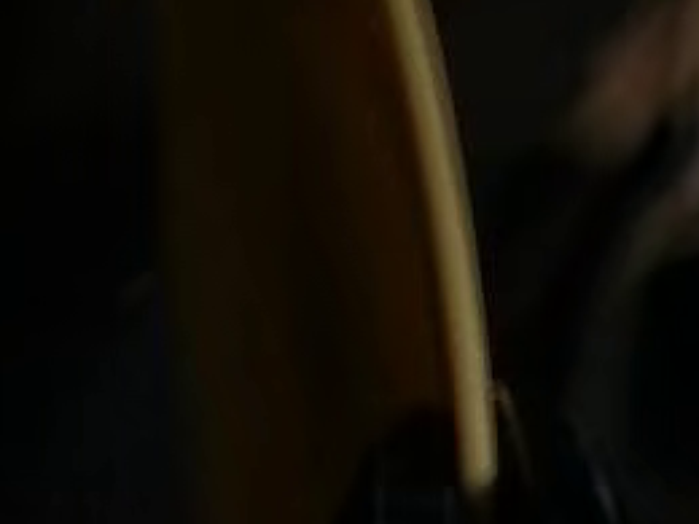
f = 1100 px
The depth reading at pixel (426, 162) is 4 inches.
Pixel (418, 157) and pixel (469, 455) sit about 1 inch from each other.
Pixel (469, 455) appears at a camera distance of 3 inches.
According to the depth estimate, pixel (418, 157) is 4 inches from the camera.
